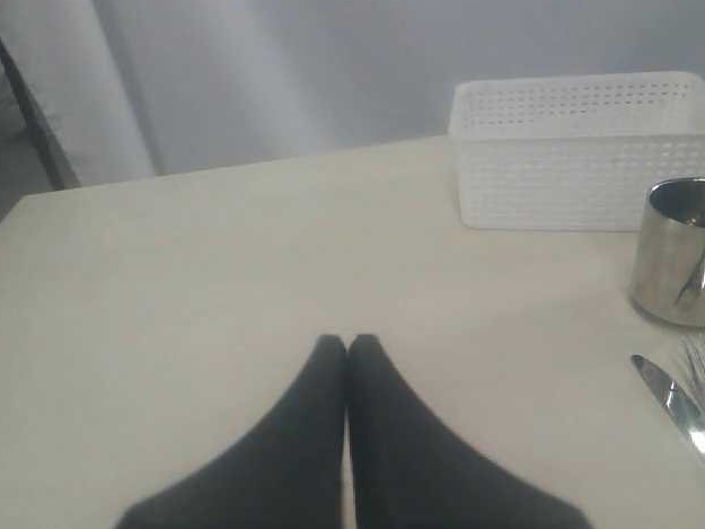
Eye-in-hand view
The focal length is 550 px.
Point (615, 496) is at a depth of twenty-nine centimetres.
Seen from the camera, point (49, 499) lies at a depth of thirty-two centimetres.
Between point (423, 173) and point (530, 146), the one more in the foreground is point (530, 146).
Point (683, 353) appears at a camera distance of thirty-six centimetres.
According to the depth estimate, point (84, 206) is sixty-three centimetres from the camera.
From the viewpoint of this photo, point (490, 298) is forty-two centimetres away.
